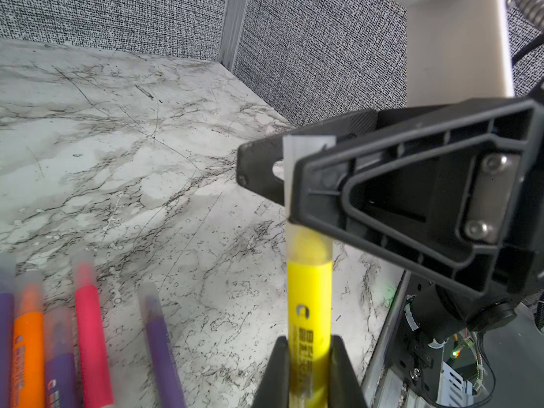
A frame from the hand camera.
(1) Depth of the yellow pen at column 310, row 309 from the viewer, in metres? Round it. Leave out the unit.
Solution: 0.07
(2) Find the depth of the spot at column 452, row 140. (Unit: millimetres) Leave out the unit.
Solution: 69
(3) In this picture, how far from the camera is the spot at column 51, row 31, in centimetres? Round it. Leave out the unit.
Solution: 52
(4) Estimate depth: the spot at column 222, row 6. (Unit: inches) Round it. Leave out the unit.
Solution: 28
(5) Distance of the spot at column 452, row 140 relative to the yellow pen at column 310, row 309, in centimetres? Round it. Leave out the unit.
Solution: 7
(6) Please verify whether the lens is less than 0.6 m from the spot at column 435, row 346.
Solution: yes
